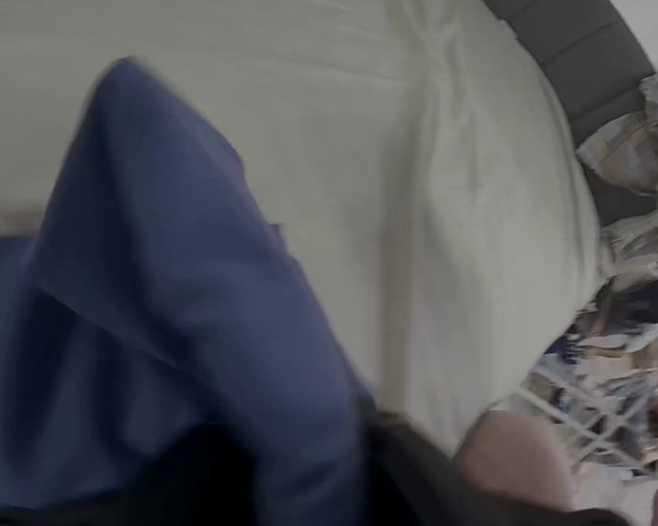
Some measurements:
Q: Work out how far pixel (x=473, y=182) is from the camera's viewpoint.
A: Estimated at 37.5 centimetres.
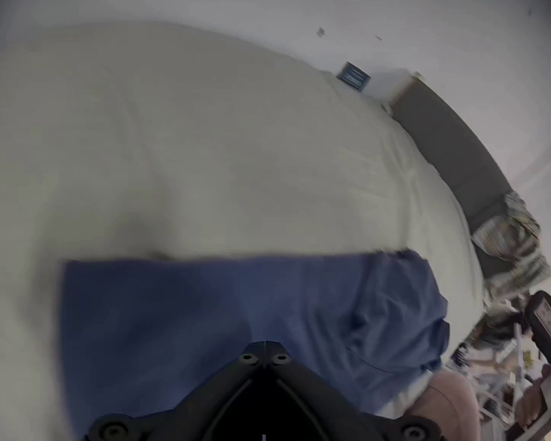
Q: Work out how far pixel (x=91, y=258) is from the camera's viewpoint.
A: Estimated at 11.7 centimetres.
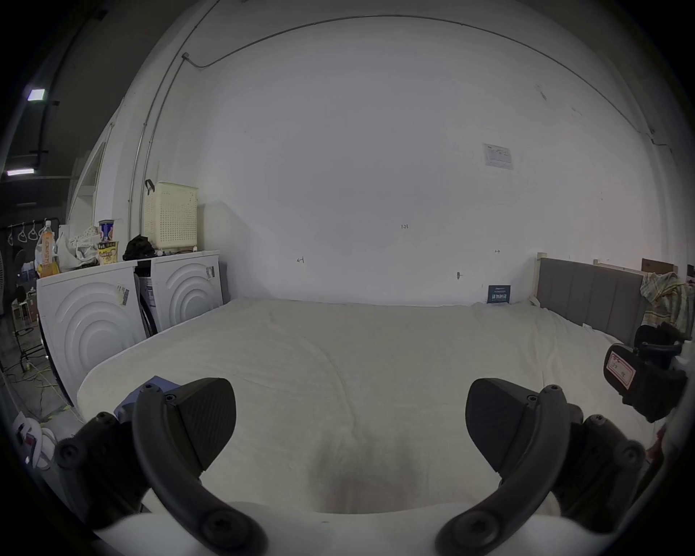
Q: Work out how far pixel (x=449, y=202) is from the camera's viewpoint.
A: Estimated at 109.0 centimetres.
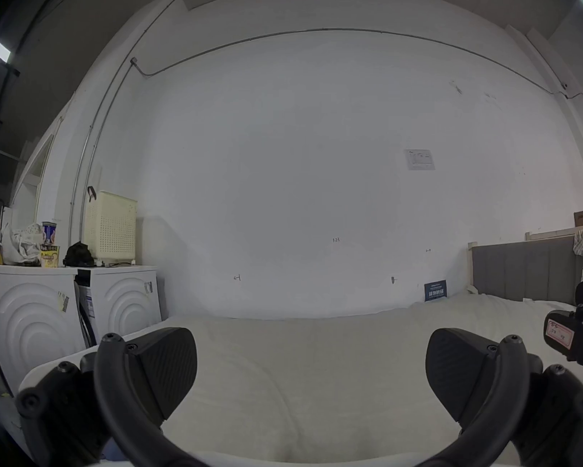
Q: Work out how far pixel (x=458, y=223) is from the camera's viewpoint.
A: Estimated at 111.7 centimetres.
